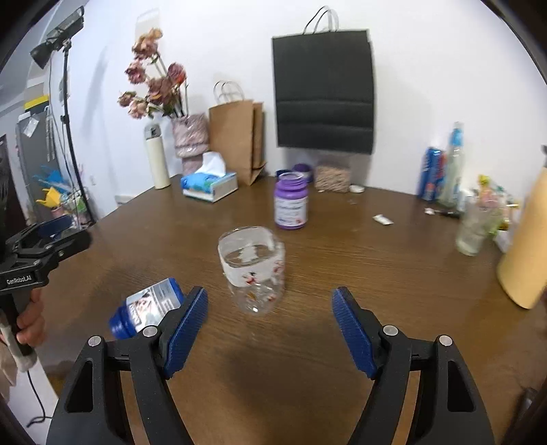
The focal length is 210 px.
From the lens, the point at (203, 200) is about 21.9 inches away.
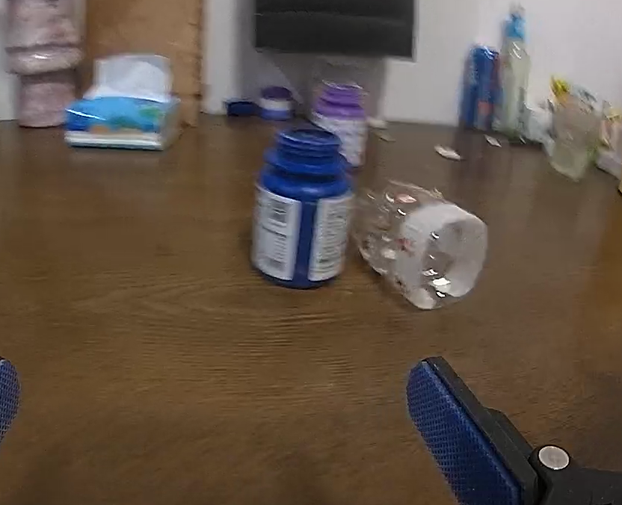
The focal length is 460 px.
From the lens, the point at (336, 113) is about 20.3 inches away.
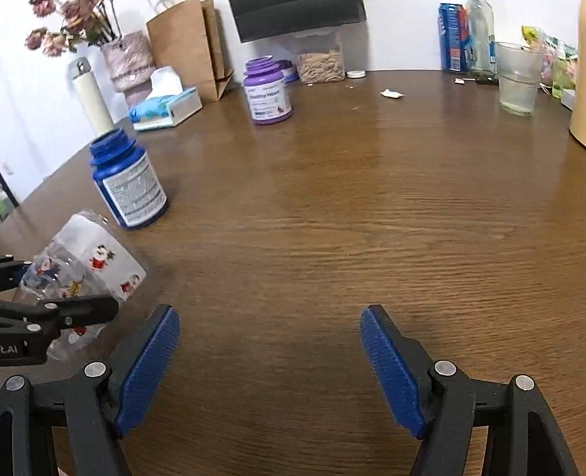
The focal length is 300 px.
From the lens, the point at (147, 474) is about 4.5 inches away.
